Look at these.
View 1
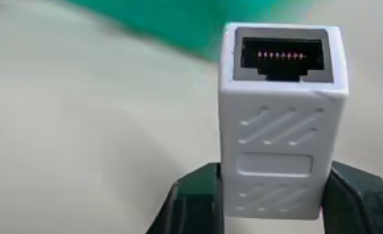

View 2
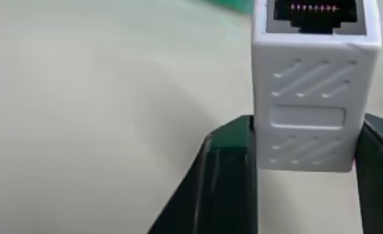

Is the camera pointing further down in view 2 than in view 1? Yes
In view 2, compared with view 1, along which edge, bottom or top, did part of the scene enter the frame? Bottom
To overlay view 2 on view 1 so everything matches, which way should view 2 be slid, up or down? Down
